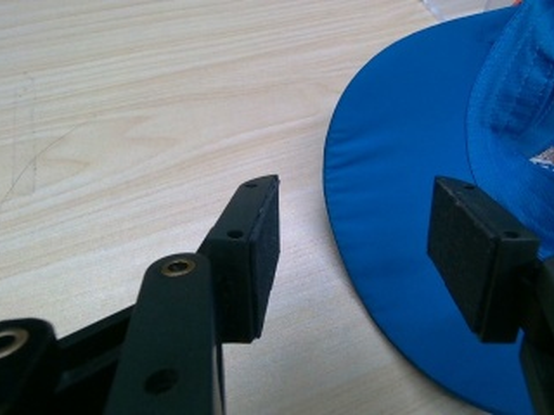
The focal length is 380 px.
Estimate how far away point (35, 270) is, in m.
0.146
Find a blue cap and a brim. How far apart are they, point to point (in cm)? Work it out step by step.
Blue cap: pixel (530, 99), depth ≈ 16.8 cm
Brim: pixel (395, 142), depth ≈ 16.0 cm
Offset in the image plane ≈ 6.6 cm
Depth offset = 16.8 - 16.0 = 0.8 cm
Total distance = sqrt(offset in the image plane^2 + depth offset^2) = sqrt(6.6^2 + 0.8^2) = 6.6 cm
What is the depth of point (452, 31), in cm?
16.5
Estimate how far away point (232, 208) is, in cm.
8.9
